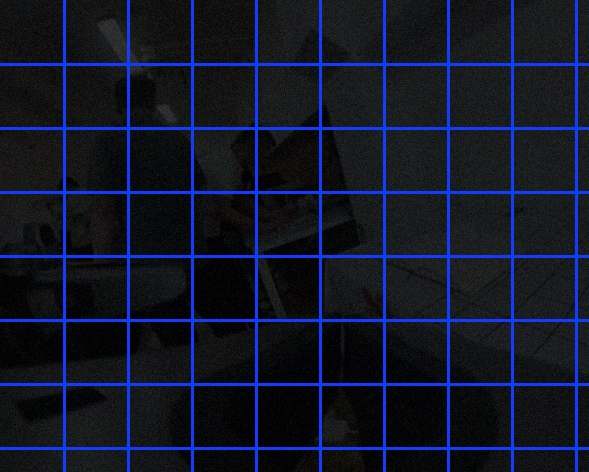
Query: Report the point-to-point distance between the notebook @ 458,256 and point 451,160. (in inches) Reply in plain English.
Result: That's roughly 21.6 inches.
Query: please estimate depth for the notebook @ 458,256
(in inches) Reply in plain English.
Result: Roughly 20.7 inches.
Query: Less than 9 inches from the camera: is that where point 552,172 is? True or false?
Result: false
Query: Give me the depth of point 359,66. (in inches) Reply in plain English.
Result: Around 38.0 inches.
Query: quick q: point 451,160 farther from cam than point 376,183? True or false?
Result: false
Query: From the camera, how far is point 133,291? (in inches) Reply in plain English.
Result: That's 6.9 inches.
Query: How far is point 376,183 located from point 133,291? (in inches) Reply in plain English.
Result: roughly 43.3 inches
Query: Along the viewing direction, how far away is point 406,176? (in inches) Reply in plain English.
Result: The camera is 42.5 inches from point 406,176.
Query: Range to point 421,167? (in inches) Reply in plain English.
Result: Around 42.1 inches.
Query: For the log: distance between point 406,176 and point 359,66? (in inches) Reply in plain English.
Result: Straight line: 20.9 inches.
